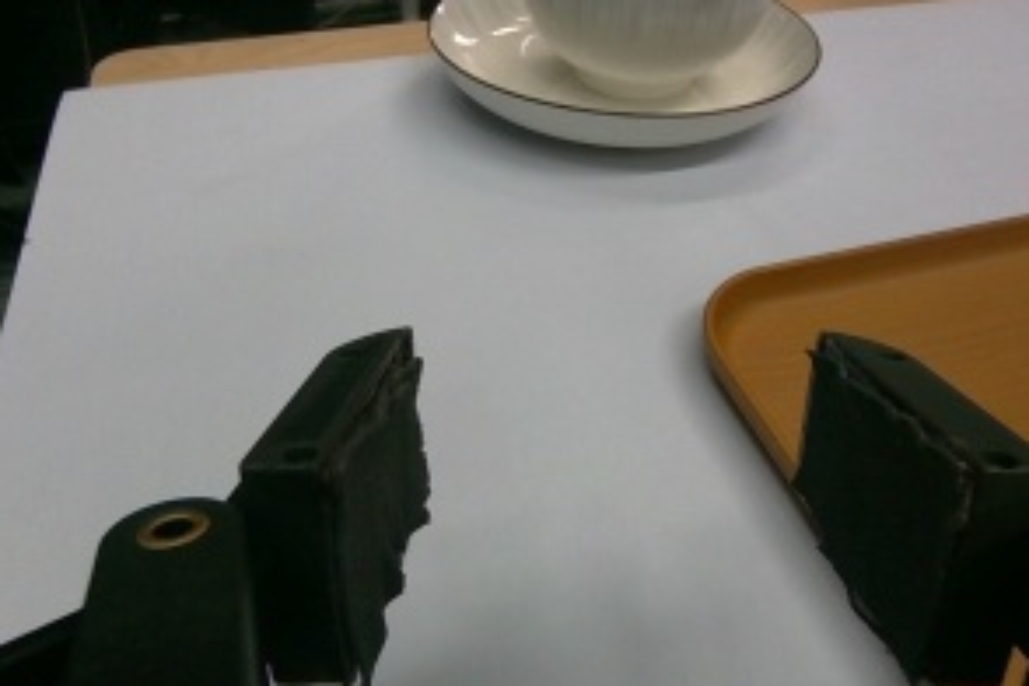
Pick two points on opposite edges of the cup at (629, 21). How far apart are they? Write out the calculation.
Actual size ≈ 9.4 cm
Edge pixels: (533, 21), (757, 21)
Size in pixels = 757 - 533 = 224 px
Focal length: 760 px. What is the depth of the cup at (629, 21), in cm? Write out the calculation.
Distance from the camera = focal length · actual size / size in pixels = 760 · 9.4 / 224 = 31.9 cm
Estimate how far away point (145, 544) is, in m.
0.067
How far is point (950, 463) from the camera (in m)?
0.073
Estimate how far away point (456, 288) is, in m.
0.267
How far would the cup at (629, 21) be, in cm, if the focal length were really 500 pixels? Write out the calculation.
Distance from the camera = focal length · actual size / size in pixels = 500 · 9.4 / 224 = 21.0 cm
